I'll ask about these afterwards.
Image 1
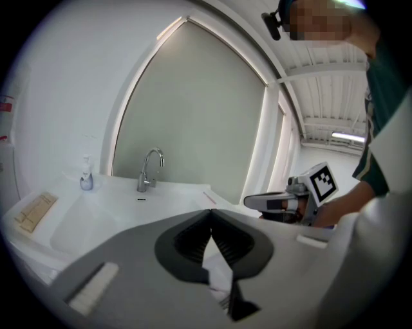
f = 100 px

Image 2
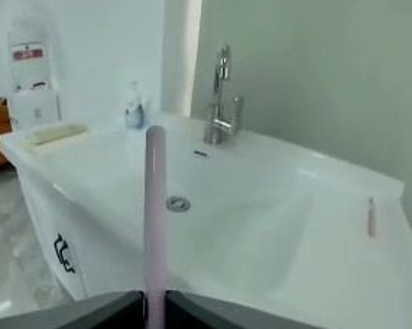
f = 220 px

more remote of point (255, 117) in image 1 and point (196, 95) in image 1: Point (255, 117) in image 1
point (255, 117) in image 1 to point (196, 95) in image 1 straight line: 94 centimetres
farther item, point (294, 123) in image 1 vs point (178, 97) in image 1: Point (294, 123) in image 1
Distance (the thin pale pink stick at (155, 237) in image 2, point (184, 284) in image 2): 13 centimetres
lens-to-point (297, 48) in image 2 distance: 63 centimetres
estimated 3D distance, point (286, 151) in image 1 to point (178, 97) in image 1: 240 centimetres
